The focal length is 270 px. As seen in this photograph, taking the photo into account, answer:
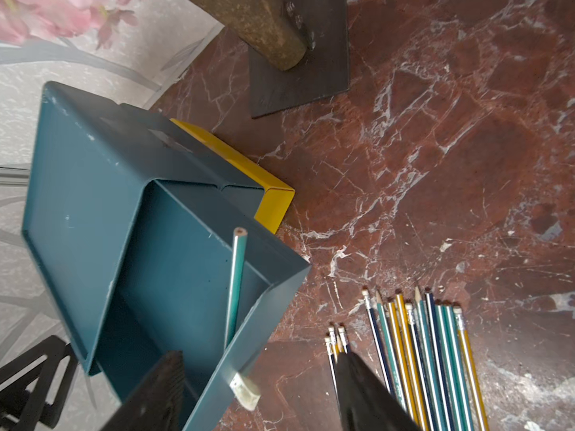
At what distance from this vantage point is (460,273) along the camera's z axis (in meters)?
0.286

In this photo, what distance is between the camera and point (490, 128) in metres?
0.269

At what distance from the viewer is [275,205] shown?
33.4 cm

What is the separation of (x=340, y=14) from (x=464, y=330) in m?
0.349

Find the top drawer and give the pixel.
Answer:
(175, 283)

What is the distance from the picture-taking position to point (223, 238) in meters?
0.152

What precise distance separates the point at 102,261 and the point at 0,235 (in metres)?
0.602

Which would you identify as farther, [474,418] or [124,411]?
[474,418]

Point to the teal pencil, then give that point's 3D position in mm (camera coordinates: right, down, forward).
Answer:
(235, 287), at (-29, 36, 141)

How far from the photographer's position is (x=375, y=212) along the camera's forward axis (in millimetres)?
320

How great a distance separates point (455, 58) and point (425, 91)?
35 millimetres

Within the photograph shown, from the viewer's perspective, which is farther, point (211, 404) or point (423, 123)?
point (423, 123)

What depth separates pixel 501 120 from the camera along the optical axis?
0.869 feet

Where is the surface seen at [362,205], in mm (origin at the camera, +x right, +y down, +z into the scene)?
(87, -11, 326)

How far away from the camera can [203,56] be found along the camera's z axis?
438 millimetres

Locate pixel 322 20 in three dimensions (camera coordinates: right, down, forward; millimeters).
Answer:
(41, -227, 335)

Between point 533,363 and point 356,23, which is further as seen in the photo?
point 356,23

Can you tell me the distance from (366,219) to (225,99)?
27.9cm

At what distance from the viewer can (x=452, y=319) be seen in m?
0.286
